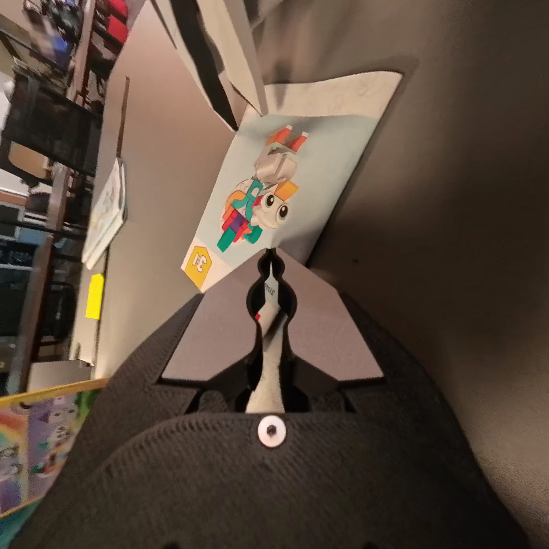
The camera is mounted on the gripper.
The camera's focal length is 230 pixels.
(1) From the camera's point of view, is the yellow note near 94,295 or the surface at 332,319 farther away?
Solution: yellow note near 94,295
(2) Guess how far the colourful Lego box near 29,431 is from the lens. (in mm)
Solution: 249
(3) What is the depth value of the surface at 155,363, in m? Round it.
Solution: 0.07
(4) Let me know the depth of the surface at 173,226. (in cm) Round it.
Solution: 26
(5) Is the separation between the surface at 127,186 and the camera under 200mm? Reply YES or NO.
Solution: NO.
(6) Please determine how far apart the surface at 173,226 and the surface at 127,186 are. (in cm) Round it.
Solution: 21
